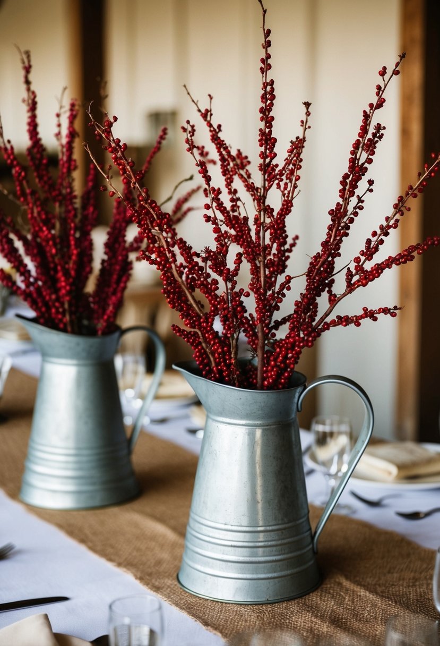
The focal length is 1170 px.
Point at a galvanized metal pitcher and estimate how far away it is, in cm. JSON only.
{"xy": [255, 493], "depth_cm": 130.7}
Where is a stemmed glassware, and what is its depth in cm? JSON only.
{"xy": [332, 453], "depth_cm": 167.3}
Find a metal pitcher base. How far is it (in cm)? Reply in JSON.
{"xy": [248, 561], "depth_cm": 130.5}
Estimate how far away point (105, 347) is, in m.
1.600
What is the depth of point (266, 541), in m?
1.307
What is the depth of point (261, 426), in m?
1.306
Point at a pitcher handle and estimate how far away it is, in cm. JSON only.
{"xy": [356, 448], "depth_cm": 132.0}
